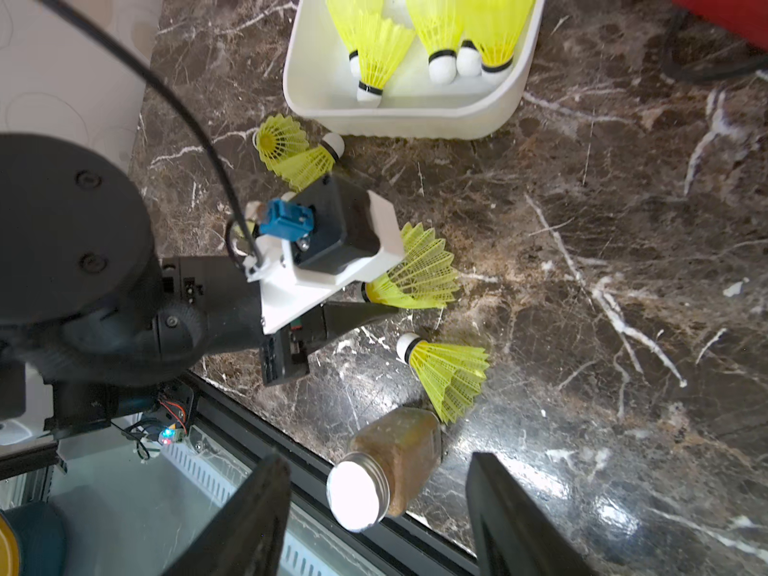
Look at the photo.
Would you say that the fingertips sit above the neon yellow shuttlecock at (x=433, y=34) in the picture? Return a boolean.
False.

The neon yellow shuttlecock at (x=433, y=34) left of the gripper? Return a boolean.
False

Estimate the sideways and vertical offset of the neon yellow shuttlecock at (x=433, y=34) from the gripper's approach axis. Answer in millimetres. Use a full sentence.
To center the neon yellow shuttlecock at (x=433, y=34) on the tool axis, the gripper moves 47 mm to the right and 149 mm up.

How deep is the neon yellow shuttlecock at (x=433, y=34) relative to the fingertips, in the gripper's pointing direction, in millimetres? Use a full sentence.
Measured along the approach axis, the fingertips are short of the neon yellow shuttlecock at (x=433, y=34) by 301 mm.

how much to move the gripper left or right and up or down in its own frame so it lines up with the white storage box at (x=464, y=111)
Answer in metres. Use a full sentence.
The sideways and vertical offset from the gripper's axis to the white storage box at (x=464, y=111) is 0.063 m to the right and 0.089 m up.

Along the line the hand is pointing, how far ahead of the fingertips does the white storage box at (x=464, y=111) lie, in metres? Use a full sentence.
The forward distance from the fingertips along the approach axis to the white storage box at (x=464, y=111) is 0.212 m.

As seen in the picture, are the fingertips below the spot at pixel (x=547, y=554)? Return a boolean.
False.

